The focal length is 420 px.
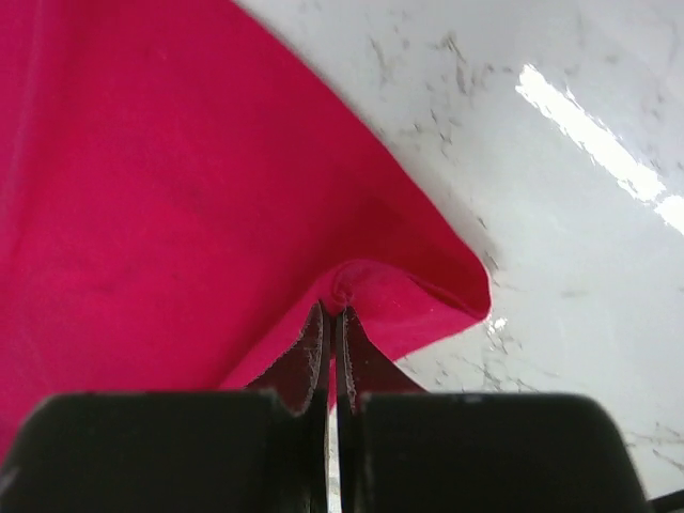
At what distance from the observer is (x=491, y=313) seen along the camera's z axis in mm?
211

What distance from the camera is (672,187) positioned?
16.2 cm

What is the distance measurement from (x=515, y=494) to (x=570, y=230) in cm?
17.8

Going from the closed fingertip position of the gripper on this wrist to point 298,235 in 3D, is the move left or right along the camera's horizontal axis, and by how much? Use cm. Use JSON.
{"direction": "left", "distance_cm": 2.0}

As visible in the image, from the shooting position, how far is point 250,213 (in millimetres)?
224

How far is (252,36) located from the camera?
0.591 ft

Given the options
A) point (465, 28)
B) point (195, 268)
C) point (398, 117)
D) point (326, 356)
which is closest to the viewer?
point (326, 356)

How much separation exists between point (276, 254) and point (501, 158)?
12.4 centimetres

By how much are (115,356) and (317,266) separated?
0.20 m

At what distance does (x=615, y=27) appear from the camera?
0.14 m

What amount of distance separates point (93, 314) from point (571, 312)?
307 millimetres

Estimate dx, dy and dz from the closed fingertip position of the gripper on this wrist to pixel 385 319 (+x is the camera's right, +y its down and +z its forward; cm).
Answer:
(2.5, 1.1, 6.4)

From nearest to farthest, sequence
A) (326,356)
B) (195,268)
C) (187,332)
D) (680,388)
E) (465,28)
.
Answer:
(326,356) < (465,28) < (680,388) < (195,268) < (187,332)

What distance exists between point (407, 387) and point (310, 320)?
5.2 cm

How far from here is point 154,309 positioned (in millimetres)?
281

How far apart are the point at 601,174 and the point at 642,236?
0.03 metres

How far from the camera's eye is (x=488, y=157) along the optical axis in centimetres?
17.7

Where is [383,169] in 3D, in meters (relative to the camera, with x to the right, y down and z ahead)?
(0.020, -0.040, 0.192)

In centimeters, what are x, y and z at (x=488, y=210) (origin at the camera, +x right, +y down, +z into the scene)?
(6.7, -2.1, 18.7)

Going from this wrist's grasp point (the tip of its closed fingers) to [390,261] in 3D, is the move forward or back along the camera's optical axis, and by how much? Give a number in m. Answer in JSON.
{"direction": "forward", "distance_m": 0.060}

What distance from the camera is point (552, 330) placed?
8.10 inches

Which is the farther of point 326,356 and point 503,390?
point 503,390

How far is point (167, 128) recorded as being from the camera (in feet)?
0.70

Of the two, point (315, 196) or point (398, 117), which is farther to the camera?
point (315, 196)

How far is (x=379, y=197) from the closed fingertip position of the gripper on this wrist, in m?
0.07

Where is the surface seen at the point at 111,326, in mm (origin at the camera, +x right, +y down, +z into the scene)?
(-166, 50, 301)

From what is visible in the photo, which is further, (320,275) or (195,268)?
(195,268)
